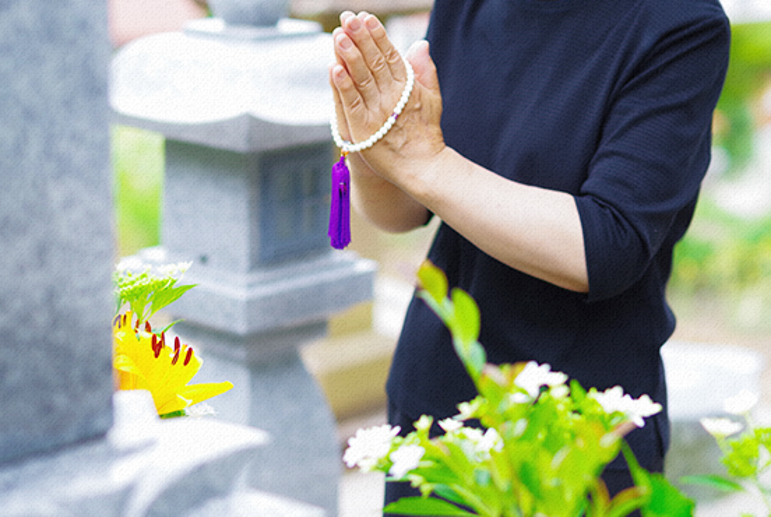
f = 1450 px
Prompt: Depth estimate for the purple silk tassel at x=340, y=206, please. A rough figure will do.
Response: 152 centimetres

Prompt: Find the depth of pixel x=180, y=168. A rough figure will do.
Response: 220 centimetres

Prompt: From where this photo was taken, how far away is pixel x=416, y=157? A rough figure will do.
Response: 143 centimetres

